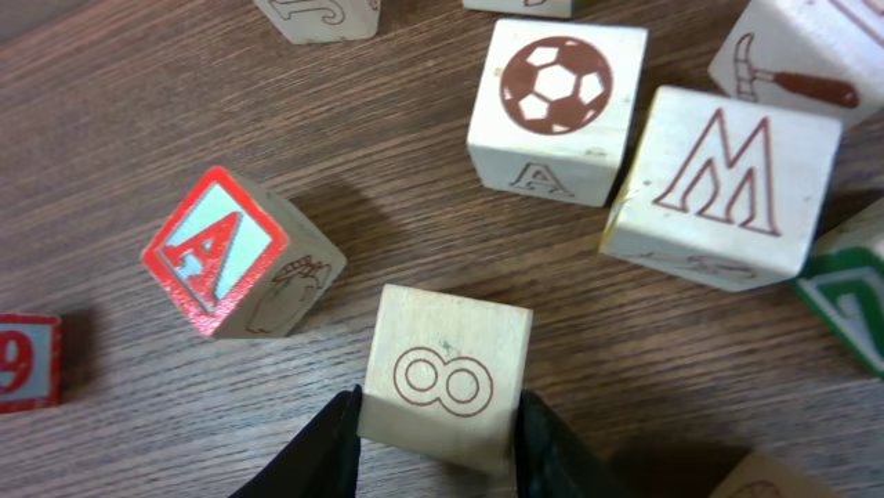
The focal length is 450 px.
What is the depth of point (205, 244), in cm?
10.2
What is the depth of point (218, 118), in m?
0.151
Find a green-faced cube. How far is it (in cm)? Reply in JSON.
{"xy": [843, 277], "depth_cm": 8.3}
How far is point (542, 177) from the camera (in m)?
0.103
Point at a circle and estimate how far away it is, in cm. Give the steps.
Pixel: (557, 78)
Opposite edges: (500, 85), (612, 85)
Apparent size = 612 - 500 = 112 px
Real size ≈ 2.2 cm
Depth = focal length * real size / apparent size = 450 * 2.2 / 112 = 8.8 cm
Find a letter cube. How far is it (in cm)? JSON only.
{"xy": [243, 263], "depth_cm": 9.9}
